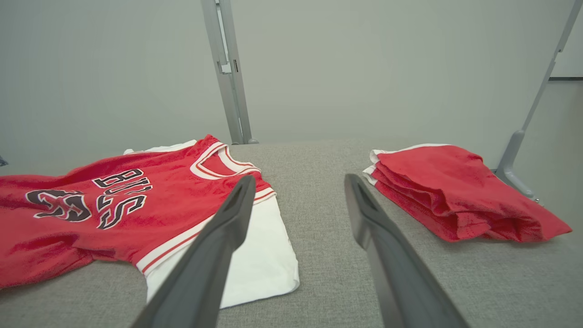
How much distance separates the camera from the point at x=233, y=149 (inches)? 18.0 in.
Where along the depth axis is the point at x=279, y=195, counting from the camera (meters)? 0.304 m.
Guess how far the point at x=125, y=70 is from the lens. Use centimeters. 67.2 cm.
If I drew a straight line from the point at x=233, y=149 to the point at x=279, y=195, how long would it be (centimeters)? 19.8 cm.
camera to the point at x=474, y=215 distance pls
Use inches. 8.4 in.
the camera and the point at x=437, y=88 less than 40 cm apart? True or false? False.
